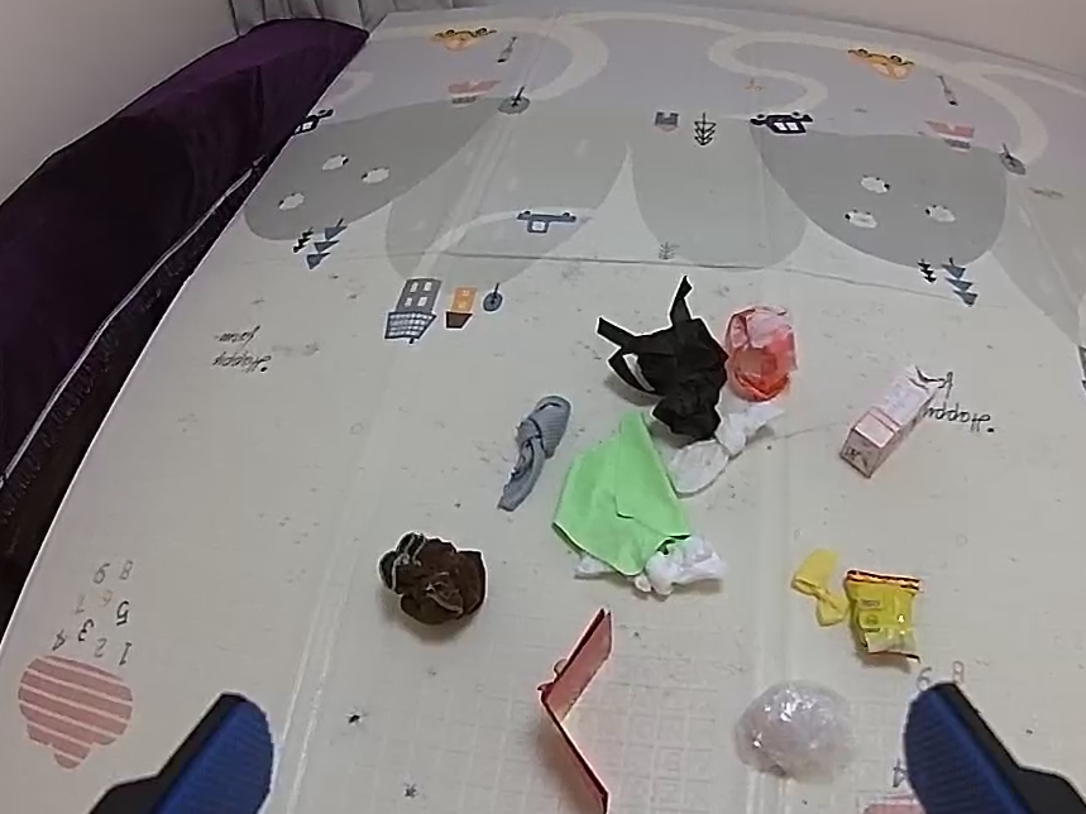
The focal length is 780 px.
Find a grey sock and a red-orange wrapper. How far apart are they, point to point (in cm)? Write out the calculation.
Grey sock: pixel (537, 449), depth ≈ 71.7 cm
Red-orange wrapper: pixel (762, 352), depth ≈ 72.8 cm
Offset across the image ≈ 23.4 cm
Depth offset = 72.8 - 71.7 = 1.1 cm
Distance = √(offset across the image² + depth offset²) = √(23.4² + 1.1²) = 23.4 cm
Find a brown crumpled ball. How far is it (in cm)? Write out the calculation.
Location: (436, 582)
Edges: (378, 563), (483, 600)
Size in pixels = √((483 - 378)² + (600 - 563)²) = 111 px
Real size ≈ 9.0 cm
Depth = focal length × real size / size in pixels = 780 × 9.0 / 111 = 63.2 cm
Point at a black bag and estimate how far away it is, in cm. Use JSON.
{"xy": [670, 364], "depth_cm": 72.5}
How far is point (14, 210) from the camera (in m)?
0.790
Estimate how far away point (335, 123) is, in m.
1.128
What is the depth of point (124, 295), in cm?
87.0
